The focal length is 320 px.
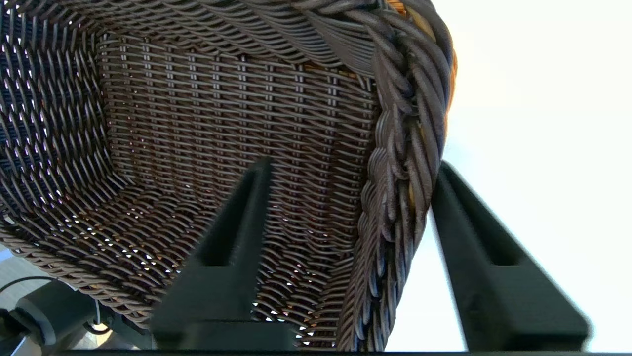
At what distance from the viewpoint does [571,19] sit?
19.3 cm

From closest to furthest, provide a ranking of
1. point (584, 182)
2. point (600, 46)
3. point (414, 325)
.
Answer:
point (600, 46)
point (584, 182)
point (414, 325)

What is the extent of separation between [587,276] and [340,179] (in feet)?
0.628

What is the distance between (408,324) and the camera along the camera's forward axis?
0.987 ft

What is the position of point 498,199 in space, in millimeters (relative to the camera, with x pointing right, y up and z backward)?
(136, -15, -238)

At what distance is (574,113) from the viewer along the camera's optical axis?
8.07 inches

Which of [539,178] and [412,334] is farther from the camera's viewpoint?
[412,334]

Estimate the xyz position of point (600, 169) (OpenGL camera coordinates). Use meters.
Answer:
(0.187, 0.007, -0.208)

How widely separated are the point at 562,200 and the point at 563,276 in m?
0.059

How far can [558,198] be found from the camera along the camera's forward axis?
222mm

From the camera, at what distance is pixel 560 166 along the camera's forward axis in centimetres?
21.7

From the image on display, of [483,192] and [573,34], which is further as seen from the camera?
[483,192]

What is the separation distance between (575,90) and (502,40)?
55mm

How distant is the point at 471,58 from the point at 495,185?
9.3 cm

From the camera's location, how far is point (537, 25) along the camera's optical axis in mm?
200

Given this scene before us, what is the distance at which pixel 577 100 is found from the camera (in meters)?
0.203

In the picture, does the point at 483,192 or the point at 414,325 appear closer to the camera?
the point at 483,192

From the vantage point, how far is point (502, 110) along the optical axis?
0.724ft

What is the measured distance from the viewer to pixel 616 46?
189 millimetres

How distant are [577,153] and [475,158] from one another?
0.061 m

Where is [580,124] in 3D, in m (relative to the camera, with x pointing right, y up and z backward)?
(0.171, 0.036, -0.205)

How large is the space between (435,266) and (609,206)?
4.95 inches

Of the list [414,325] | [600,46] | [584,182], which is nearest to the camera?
[600,46]
